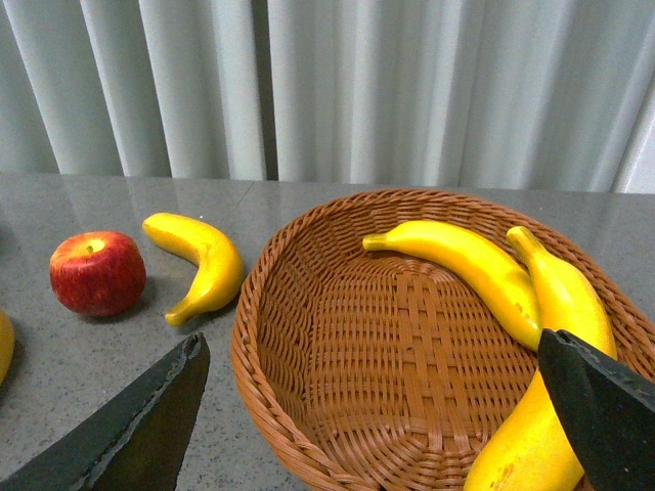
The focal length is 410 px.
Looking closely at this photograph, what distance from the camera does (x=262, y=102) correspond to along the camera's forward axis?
59.9cm

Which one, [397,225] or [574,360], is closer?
[574,360]

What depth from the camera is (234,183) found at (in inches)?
24.53

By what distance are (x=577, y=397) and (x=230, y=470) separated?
205mm

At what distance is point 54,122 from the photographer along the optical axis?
61.6 centimetres

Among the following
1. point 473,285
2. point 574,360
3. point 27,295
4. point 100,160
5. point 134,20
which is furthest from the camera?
point 100,160

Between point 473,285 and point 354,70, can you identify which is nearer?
point 473,285

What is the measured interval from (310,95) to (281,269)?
365 mm

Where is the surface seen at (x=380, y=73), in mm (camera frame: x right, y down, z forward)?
(72, -247, 565)

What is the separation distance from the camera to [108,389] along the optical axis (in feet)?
0.923

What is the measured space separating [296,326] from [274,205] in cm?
28.1

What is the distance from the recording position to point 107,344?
319 mm

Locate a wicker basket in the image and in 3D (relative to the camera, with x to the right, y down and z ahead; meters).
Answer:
(307,409), at (-0.013, 0.100, 0.254)

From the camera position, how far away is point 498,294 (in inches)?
12.31

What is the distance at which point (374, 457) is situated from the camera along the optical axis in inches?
9.09

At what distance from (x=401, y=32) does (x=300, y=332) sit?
1.477 ft

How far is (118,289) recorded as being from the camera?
13.03 inches

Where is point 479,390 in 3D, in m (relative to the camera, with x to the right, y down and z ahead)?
(0.101, 0.094, 0.271)
